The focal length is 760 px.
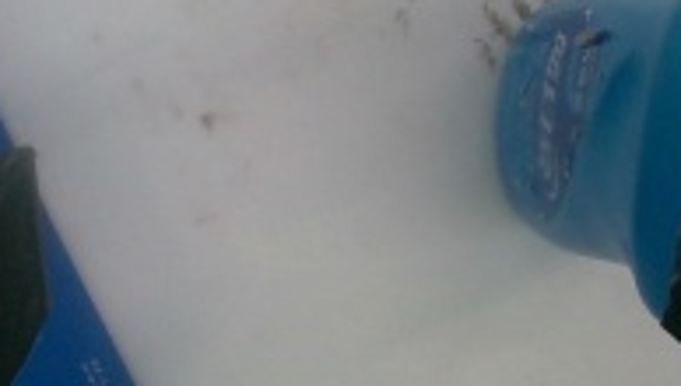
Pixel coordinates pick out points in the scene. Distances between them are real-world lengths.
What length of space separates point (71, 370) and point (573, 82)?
202 mm

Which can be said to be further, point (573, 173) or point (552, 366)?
point (552, 366)

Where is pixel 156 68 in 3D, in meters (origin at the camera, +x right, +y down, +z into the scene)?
(-0.077, -0.052, 0.310)

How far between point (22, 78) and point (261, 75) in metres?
0.102

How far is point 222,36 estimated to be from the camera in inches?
12.13

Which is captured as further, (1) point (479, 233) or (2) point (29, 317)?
(1) point (479, 233)

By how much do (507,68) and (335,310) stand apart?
0.398 feet

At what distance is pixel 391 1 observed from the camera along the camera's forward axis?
306 millimetres

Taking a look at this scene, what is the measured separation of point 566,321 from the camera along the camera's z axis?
326 millimetres

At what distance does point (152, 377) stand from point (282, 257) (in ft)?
0.254

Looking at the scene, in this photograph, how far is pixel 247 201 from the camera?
1.043ft

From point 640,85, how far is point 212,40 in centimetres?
18.8

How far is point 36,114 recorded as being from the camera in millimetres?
312

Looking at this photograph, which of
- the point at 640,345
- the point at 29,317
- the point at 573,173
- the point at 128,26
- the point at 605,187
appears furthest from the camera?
the point at 640,345

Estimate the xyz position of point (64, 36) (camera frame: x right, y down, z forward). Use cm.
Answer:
(-11.6, -6.6, 30.7)

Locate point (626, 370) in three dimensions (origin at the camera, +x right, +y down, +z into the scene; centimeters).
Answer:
(11.6, 7.2, 32.9)

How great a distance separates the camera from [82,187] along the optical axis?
31.7 cm

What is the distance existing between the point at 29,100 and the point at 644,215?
248mm

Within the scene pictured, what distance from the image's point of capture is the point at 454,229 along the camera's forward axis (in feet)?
1.050

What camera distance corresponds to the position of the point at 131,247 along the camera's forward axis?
1.051 feet

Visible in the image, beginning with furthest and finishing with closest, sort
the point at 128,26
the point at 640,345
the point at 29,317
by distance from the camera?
the point at 640,345, the point at 128,26, the point at 29,317

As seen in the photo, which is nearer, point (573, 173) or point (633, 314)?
point (573, 173)

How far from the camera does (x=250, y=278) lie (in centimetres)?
32.3
